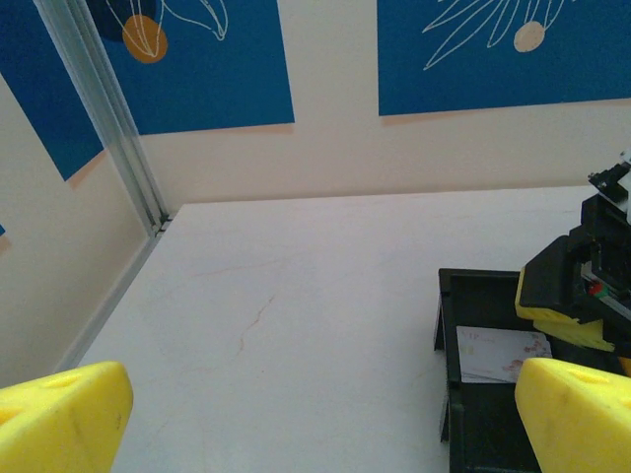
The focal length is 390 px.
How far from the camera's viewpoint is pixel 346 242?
1.779 feet

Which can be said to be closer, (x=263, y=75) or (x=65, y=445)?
(x=65, y=445)

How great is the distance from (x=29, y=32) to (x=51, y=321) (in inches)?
13.53

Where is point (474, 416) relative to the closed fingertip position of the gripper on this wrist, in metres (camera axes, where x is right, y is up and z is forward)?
(0.134, -0.119, 0.235)

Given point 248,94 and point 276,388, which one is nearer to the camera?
point 276,388

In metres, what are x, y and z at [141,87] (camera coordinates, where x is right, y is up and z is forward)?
(-0.255, 0.218, 0.563)

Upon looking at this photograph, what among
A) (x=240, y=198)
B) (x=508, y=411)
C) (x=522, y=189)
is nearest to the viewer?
(x=508, y=411)

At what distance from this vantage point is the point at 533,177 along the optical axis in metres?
0.600

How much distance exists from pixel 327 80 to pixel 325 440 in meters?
0.443

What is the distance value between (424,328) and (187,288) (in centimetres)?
29.9

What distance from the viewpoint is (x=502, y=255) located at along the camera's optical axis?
1.594 ft

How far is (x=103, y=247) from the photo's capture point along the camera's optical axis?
0.570 meters

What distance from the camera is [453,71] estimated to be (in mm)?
516

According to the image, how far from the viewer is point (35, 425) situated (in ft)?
0.215

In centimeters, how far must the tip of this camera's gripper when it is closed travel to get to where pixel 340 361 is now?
31.4

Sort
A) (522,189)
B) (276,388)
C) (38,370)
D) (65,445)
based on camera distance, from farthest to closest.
(522,189)
(38,370)
(276,388)
(65,445)

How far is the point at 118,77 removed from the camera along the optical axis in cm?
55.6

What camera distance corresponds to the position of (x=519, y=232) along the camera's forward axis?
0.518 metres

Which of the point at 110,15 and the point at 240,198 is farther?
the point at 240,198

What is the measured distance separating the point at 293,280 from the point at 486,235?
0.266 metres

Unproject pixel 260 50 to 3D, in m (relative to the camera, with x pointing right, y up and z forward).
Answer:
(-0.074, 0.250, 0.520)

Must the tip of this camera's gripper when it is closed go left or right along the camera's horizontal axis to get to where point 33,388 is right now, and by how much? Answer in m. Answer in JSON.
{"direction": "left", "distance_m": 0.058}

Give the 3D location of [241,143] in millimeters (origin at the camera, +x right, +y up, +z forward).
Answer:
(-117, 145, 607)

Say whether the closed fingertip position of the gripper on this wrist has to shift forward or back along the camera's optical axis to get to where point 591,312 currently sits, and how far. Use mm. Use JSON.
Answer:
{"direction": "forward", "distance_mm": 134}

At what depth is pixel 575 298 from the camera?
0.229 metres

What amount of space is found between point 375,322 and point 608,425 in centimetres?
36.7

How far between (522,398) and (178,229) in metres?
0.595
